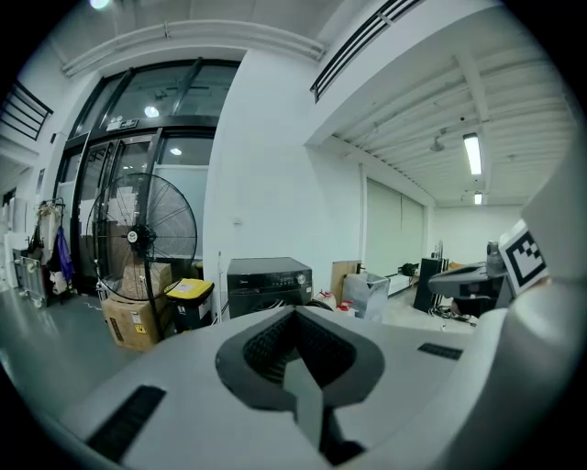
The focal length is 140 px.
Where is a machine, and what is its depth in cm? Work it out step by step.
Position in the image: (269, 284)
Edges: (227, 288), (312, 283)
Span in pixels = √((312 − 227)² + (288 − 283)²) = 85 px
Actual span ≈ 58.0 cm
Depth = focal length × actual span / span in pixels = 140 × 58.0 / 85 = 95.5 cm
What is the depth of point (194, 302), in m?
1.046
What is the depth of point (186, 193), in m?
1.540
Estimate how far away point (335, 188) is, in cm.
198.4
